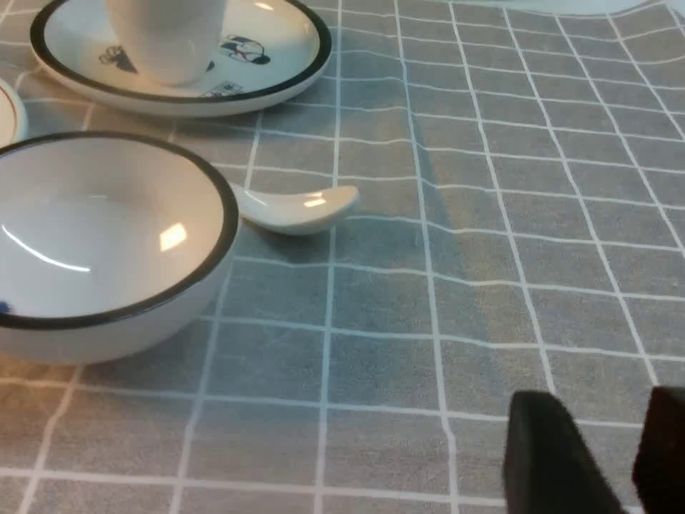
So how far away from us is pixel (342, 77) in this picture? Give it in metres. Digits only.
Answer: 0.460
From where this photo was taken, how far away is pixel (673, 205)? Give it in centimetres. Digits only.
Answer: 38.4
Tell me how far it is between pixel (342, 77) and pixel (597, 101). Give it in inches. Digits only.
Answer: 7.4
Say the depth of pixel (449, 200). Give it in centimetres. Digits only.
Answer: 36.7
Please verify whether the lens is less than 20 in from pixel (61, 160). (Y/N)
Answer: Y
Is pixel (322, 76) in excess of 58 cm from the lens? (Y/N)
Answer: N
